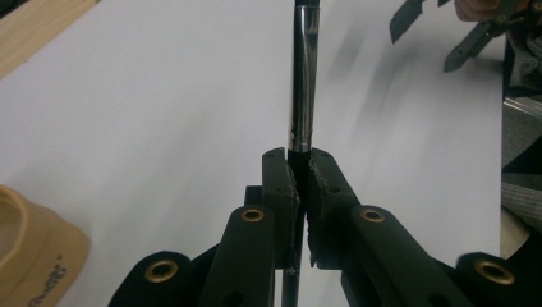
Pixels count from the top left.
Depth to the point at (290, 260), please.
Approx. 9.2cm.
Range to the point at (200, 70)?
Approx. 30.9cm.
Between the point at (31, 257) and the point at (262, 76), what's closest to the camera?
The point at (31, 257).
What's the camera's distance to the point at (136, 137)?
Approx. 26.3cm.
